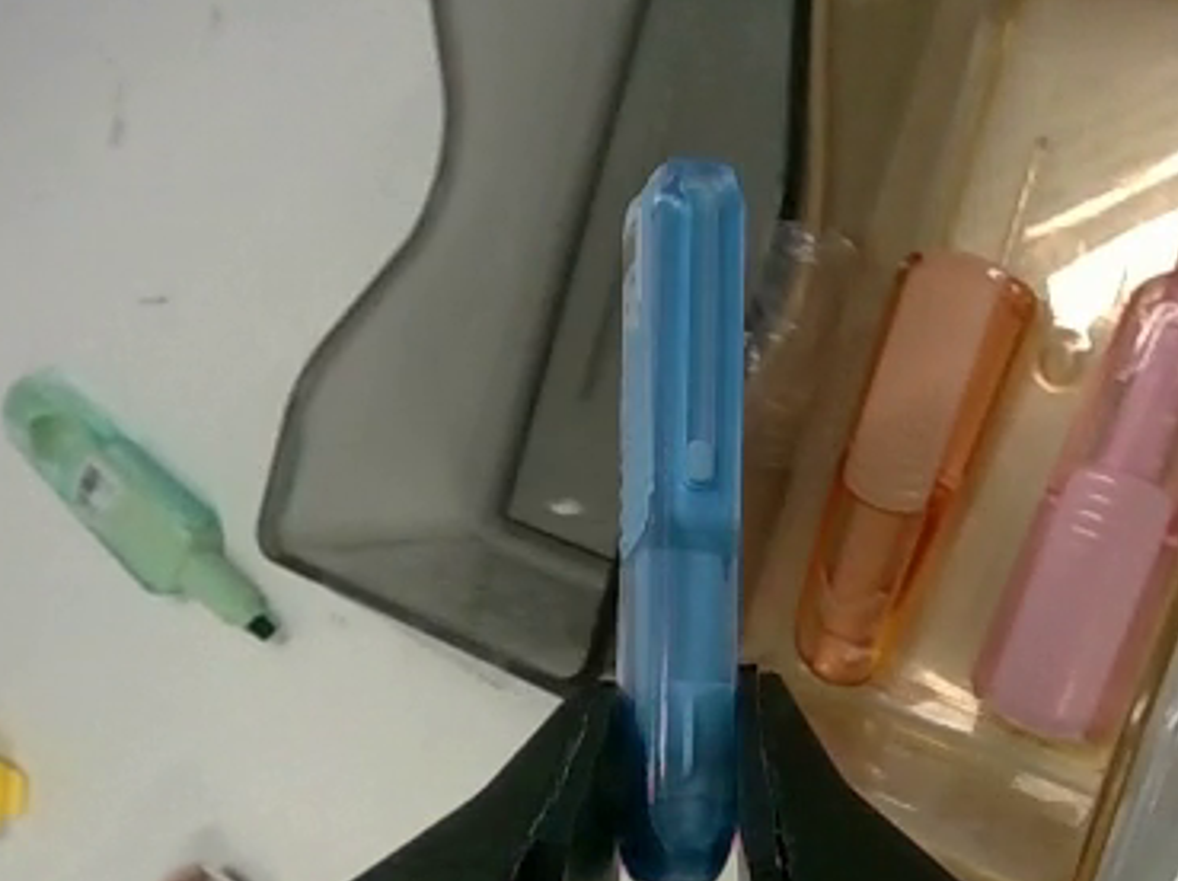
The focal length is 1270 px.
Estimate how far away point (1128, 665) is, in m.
0.23
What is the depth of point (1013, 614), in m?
0.23
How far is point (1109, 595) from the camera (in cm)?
22.3
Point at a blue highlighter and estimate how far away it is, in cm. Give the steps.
Location: (687, 221)
Endpoints: (622, 528), (740, 530)
Span in the image = √((740 − 622)² + (530 − 528)²) = 118 px
True span ≈ 1.3 cm
Depth = focal length × true span / span in the image = 1270 × 1.3 / 118 = 14.0 cm
